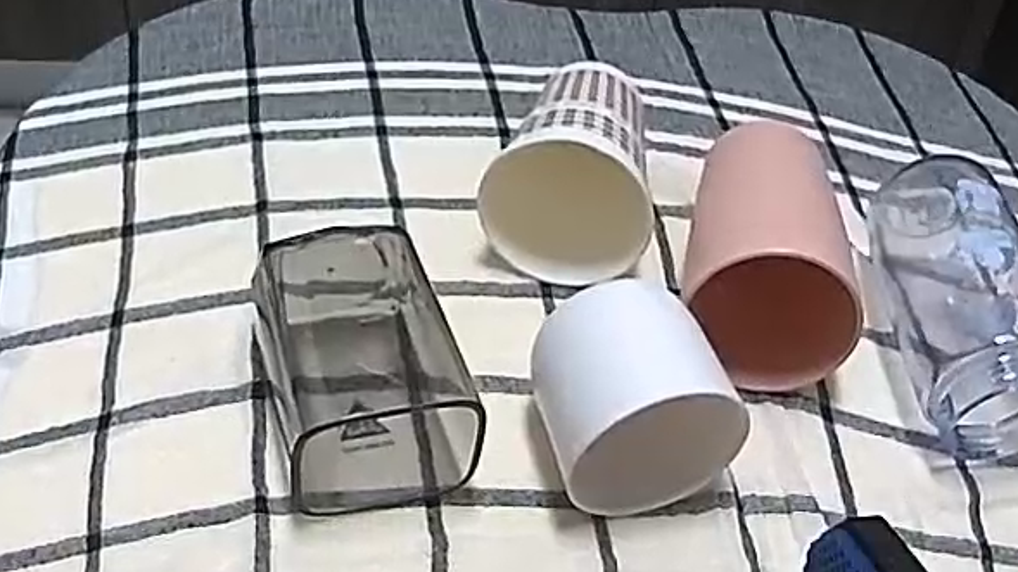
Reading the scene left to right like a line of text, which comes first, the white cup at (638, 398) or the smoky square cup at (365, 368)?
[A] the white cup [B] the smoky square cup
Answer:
[B]
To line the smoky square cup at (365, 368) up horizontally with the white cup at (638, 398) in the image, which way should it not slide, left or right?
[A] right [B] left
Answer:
[B]
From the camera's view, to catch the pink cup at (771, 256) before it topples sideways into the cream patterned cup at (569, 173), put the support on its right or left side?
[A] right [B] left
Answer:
[B]
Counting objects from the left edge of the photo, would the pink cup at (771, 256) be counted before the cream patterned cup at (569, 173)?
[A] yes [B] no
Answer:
[B]
